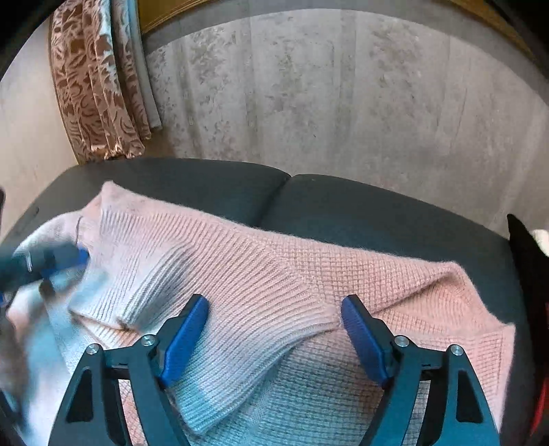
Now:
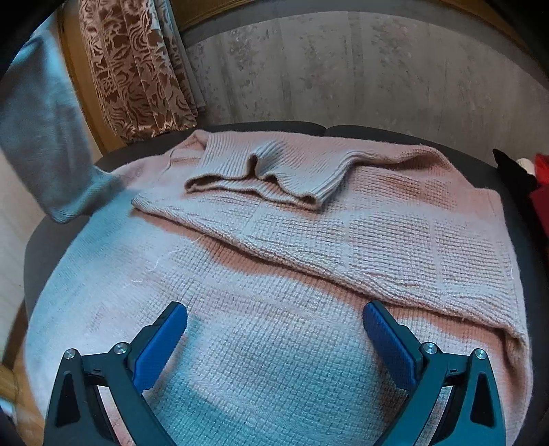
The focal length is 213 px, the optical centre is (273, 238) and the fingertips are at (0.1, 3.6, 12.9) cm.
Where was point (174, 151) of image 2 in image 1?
[81, 219]
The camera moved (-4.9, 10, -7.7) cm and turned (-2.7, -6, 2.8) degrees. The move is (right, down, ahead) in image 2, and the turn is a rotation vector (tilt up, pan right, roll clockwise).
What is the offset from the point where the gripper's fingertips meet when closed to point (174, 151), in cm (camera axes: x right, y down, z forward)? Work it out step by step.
In image 1: (81, 219)
Lens distortion: too large to triangulate
Depth by eye ~ 25.1 cm
Right of the camera ~ -13.6 cm
Down from the camera ~ -12.0 cm
Offset = (right, down, depth) - fingertips = (-13.6, -12.0, 25.1) - (0.1, 3.6, 12.9) = (-13.7, -15.6, 12.2) cm
Is that point where the fingertips would close? no
